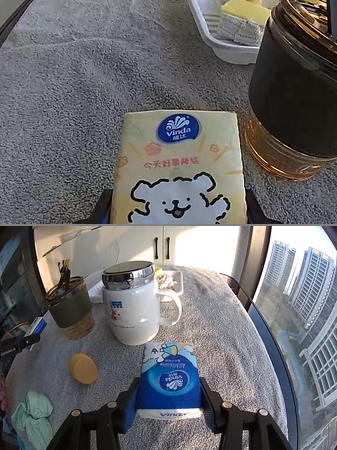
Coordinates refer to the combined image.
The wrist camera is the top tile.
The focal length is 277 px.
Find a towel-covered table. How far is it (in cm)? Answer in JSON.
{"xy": [71, 91], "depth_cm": 22.8}
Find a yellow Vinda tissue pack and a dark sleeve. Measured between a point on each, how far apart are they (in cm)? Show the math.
Yellow Vinda tissue pack: pixel (178, 194), depth ≈ 10.2 cm
Dark sleeve: pixel (323, 96), depth ≈ 12.0 cm
Difference across the image ≈ 8.2 cm
Depth difference = 12.0 − 10.2 = 1.8 cm
Total distance = √(difference across the image² + depth difference²) = √(8.2² + 1.8²) = 8.4 cm
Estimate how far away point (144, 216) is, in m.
0.097
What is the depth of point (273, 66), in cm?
13.8
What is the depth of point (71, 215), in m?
0.155
